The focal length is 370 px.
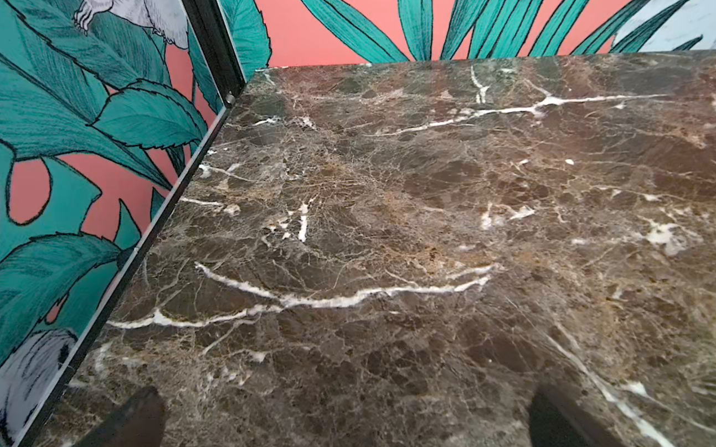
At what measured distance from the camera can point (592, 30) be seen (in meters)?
0.415

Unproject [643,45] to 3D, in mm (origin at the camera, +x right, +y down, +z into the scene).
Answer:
(321, -189, 419)

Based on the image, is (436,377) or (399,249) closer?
(436,377)

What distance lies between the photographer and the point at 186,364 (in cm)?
25.5

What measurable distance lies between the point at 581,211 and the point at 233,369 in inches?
10.87

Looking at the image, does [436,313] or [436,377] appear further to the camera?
[436,313]

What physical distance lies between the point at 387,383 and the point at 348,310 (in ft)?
0.173

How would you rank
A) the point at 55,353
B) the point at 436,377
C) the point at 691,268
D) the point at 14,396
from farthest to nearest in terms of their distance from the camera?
the point at 55,353 > the point at 14,396 > the point at 691,268 > the point at 436,377

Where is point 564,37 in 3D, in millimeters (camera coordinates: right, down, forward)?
(238, -202, 425)

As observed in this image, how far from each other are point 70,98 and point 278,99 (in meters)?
0.209

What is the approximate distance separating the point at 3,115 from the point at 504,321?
368 millimetres

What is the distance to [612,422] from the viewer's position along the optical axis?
0.696ft

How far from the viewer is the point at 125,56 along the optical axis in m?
0.351

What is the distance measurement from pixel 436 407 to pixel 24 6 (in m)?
0.384

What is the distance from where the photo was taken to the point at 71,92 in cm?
29.8

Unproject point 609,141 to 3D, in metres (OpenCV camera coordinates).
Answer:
(0.223, -0.069, 0.336)

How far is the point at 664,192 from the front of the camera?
29.7 centimetres

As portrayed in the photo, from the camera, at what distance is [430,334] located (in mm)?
251

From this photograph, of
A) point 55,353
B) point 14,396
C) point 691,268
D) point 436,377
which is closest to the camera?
point 436,377

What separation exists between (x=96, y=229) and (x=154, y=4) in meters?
0.236

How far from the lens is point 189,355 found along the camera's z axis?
10.22 inches

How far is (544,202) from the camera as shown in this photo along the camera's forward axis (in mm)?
304

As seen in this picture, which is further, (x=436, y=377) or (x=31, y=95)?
(x=31, y=95)
